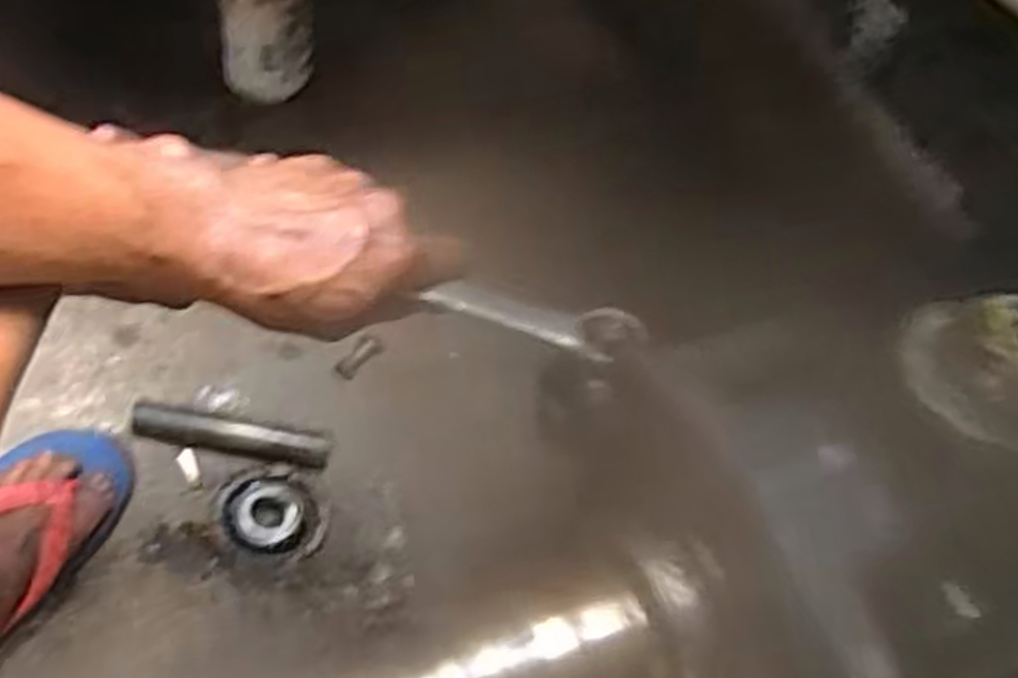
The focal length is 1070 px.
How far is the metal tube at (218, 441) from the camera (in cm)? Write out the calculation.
Edge pixels: (128, 419), (330, 455)
Physical span ≈ 16.2 cm
Apparent span = √((330 − 128)² + (455 − 419)²) = 205 px
Depth = focal length × physical span ÷ apparent span = 1070 × 16.2 ÷ 205 = 84.6 cm
